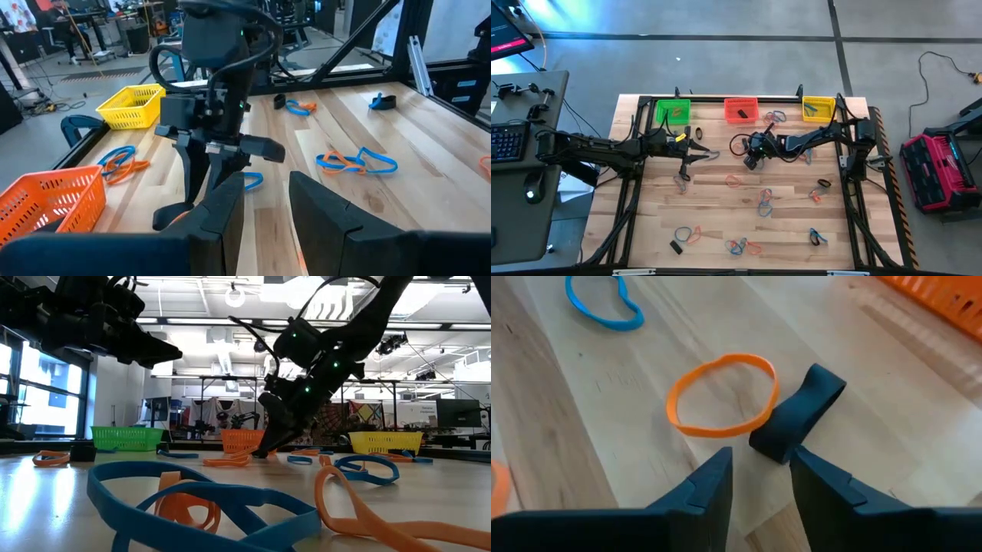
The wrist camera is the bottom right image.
How far does the point at (659, 317) lie from the point of view of this shot, in cm? Round it. -> It's about 17 centimetres away.
Kindly provide the distance between the point at (749, 500) and the point at (659, 317). I need it in cm. Round it. -> Roughly 13 centimetres in a straight line.
At what distance from the camera does the point at (786, 296) appear, in cm? Round it. -> Somewhere near 17 centimetres.
Checking: how far is the point at (811, 342) from my camera right now, in cm? Round it. -> That's 15 centimetres.
